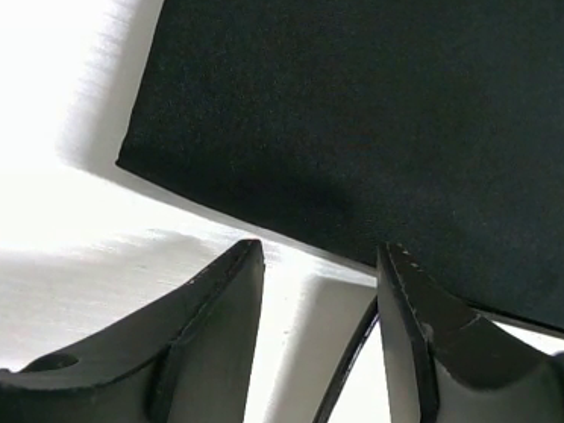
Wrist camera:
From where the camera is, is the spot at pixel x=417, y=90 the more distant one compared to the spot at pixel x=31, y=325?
yes

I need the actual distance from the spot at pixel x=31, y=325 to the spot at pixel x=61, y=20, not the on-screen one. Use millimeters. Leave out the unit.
75

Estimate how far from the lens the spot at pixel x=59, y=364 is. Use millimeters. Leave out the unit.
77

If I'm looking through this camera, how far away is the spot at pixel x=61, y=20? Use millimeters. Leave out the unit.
149

